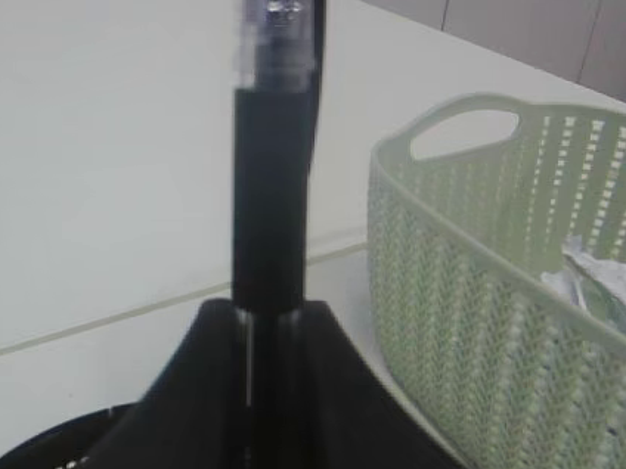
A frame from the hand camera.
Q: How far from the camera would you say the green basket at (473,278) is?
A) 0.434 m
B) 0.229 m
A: B
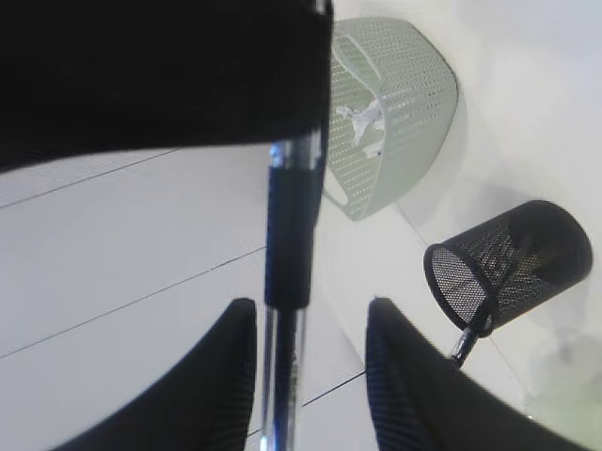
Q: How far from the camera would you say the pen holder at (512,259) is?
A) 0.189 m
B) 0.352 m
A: B
